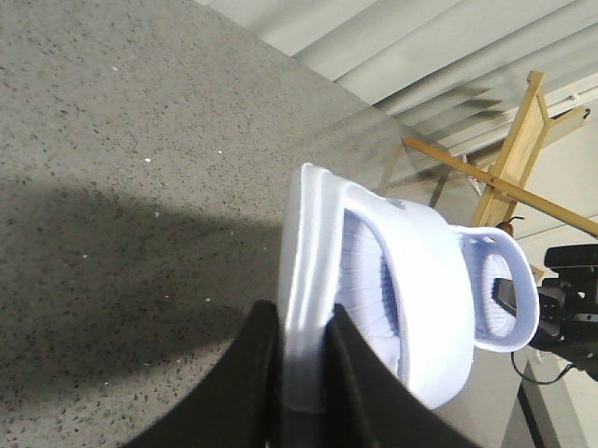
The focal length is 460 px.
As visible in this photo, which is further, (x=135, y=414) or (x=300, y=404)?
(x=135, y=414)

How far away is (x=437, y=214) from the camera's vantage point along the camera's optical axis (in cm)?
19.1

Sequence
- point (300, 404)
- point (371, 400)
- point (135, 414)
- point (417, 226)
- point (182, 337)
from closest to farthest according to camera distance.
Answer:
point (371, 400) < point (300, 404) < point (417, 226) < point (135, 414) < point (182, 337)

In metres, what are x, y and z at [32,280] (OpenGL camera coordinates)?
(-0.129, -0.036, -0.225)

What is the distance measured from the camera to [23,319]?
0.706 feet

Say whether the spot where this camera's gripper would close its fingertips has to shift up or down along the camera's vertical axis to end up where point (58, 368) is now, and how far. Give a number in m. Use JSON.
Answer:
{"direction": "down", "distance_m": 0.044}

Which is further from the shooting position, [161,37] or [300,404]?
[161,37]

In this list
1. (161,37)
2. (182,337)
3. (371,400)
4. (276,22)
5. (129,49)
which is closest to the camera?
(371,400)

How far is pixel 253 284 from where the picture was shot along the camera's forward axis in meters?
0.373

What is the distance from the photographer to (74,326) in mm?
235

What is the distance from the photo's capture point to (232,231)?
37.3 centimetres

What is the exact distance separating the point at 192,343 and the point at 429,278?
188mm

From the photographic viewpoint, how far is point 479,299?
38.4 cm

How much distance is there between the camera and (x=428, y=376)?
15.9 cm

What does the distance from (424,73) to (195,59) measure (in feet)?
1.627

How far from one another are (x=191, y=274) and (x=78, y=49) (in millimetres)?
164

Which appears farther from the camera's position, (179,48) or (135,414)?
(179,48)

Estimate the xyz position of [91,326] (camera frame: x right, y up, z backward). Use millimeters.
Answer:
(-109, -63, -242)

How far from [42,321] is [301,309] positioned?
17.2 centimetres

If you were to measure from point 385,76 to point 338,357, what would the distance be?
0.726m

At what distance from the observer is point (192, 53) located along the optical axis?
0.412 metres

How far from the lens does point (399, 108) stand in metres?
0.911

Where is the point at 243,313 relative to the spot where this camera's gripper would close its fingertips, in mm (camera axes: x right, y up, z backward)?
(-42, -49, -234)

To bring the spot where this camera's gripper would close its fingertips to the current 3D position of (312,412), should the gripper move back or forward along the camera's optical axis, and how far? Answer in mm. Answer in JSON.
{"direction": "back", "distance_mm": 20}

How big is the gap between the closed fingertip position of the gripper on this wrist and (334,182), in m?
0.047

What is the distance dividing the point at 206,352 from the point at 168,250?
71 millimetres

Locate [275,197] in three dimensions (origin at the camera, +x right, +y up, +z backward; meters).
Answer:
(-0.024, 0.008, -0.449)
